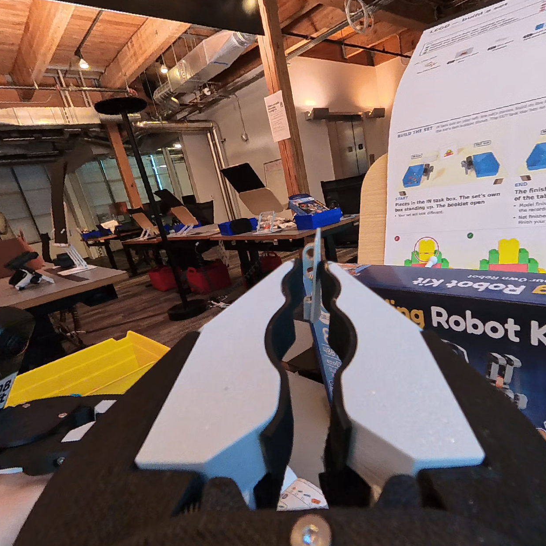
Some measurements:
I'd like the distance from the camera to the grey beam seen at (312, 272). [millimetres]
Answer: Around 139 mm
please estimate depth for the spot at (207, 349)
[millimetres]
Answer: Around 91 mm
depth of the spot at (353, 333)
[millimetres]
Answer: Around 92 mm
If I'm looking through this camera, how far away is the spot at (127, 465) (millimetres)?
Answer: Around 65 mm
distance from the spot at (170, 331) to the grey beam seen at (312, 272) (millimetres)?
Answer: Around 3277 mm
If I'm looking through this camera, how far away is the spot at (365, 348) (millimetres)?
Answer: Around 86 mm
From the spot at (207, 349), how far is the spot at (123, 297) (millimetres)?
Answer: Around 5348 mm
